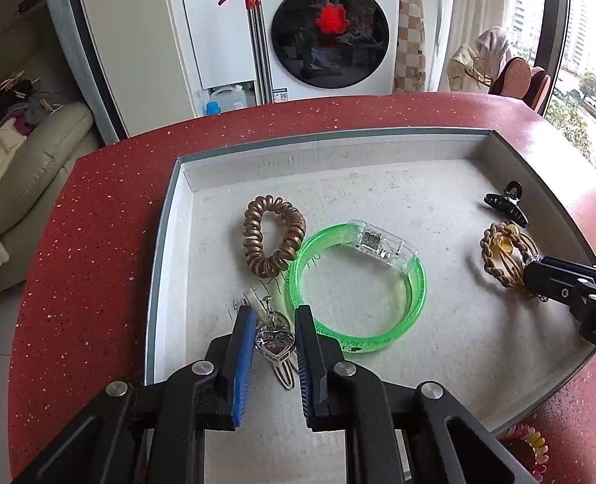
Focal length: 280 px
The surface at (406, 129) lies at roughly 21 cm from the camera.
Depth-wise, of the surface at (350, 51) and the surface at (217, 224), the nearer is the surface at (217, 224).
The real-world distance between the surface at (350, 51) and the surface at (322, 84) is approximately 19 cm.
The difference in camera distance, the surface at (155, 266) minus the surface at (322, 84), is -95 cm.
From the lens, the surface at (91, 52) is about 54 cm away.
